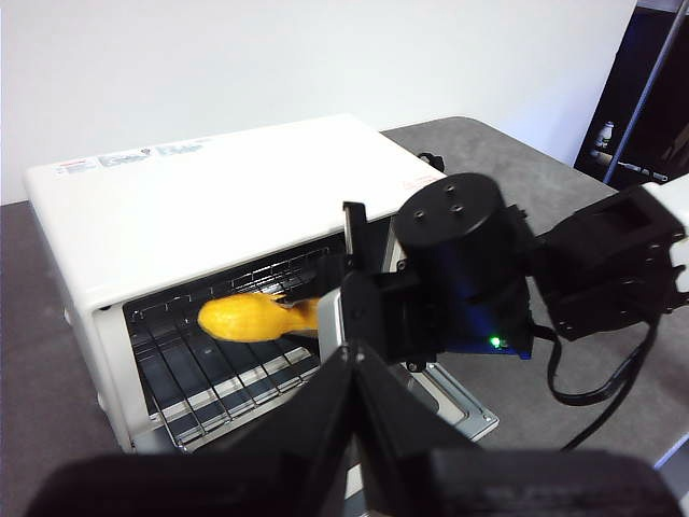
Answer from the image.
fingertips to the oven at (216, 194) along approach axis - 312 millimeters.
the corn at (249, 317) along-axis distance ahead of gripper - 230 millimeters.
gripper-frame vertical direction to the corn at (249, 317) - Down.
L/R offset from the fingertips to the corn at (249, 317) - Left by 80 millimeters.
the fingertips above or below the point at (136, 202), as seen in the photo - Below.
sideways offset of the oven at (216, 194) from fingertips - Left by 119 millimeters.
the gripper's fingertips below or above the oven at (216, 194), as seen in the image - Below.
